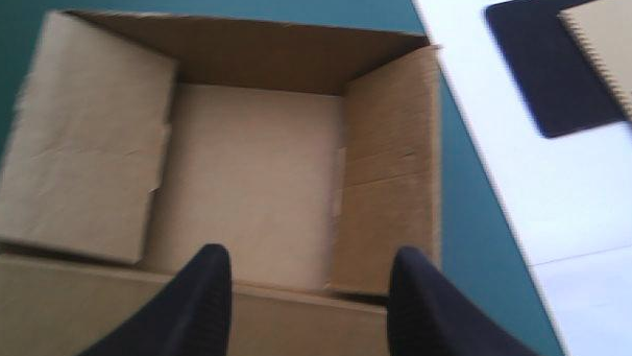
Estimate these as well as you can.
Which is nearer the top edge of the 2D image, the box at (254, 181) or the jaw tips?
the box at (254, 181)
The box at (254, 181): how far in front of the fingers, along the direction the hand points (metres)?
0.304 m
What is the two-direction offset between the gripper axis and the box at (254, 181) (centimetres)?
4.5 cm to the left / 11.2 cm down
